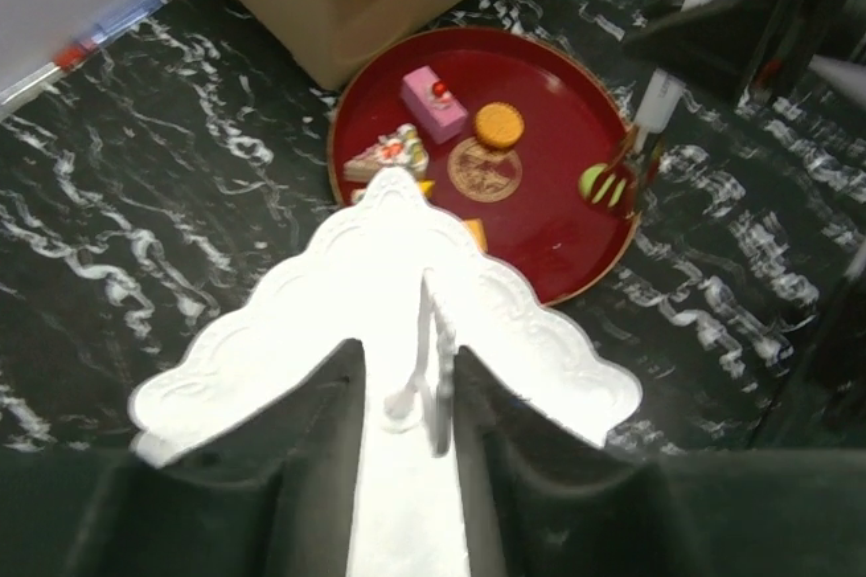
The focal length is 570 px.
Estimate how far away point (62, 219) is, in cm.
49.3
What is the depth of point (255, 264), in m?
0.505
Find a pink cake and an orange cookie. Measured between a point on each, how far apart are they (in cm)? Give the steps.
Pink cake: at (438, 111), depth ~ 53.5 cm
Orange cookie: at (500, 125), depth ~ 56.4 cm
Offset in the image plane ~ 6.3 cm
Depth offset = 56.4 - 53.5 = 2.9 cm
Straight-line distance = sqrt(offset in the image plane**2 + depth offset**2) = sqrt(6.3**2 + 2.9**2) = 6.9 cm
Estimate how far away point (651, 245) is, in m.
0.566
